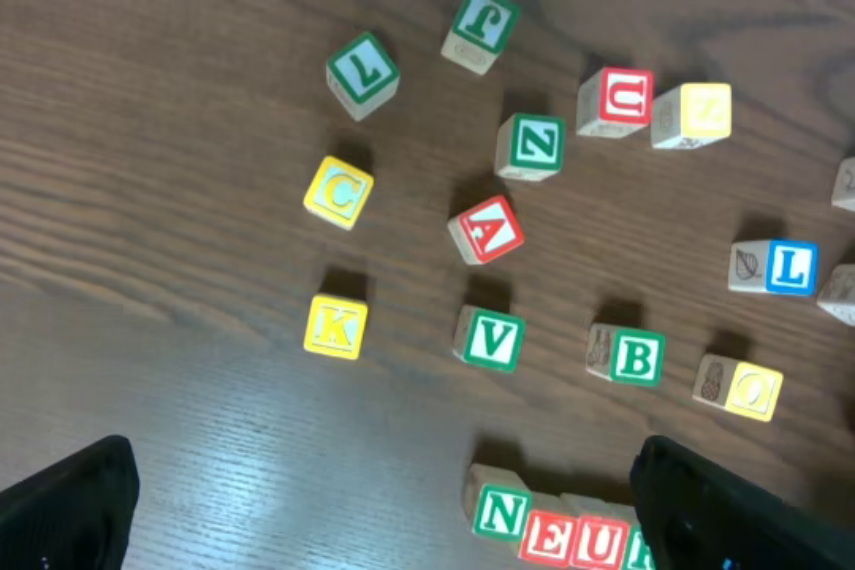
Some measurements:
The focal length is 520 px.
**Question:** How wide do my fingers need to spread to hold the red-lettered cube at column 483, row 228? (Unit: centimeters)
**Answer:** 3.4 centimeters

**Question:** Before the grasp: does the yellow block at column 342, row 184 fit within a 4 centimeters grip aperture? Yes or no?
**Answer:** yes

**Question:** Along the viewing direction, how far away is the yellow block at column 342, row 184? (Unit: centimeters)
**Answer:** 27.6 centimeters

